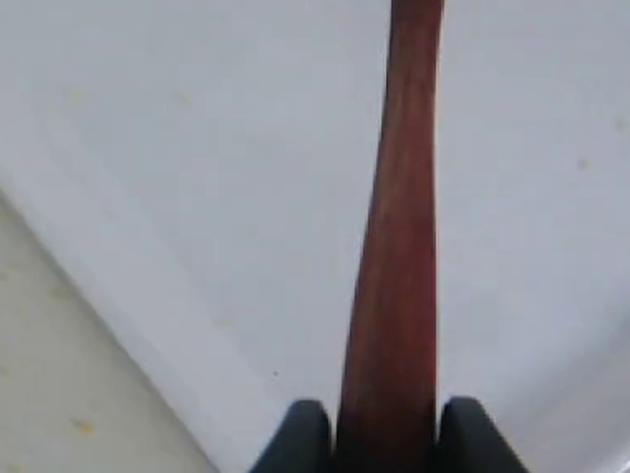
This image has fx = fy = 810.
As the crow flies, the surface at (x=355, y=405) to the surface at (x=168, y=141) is 10.8 cm.
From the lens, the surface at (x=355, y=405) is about 10.4 cm away.
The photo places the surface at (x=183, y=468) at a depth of 19.8 cm.
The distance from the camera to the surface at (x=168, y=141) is 19.5 cm.
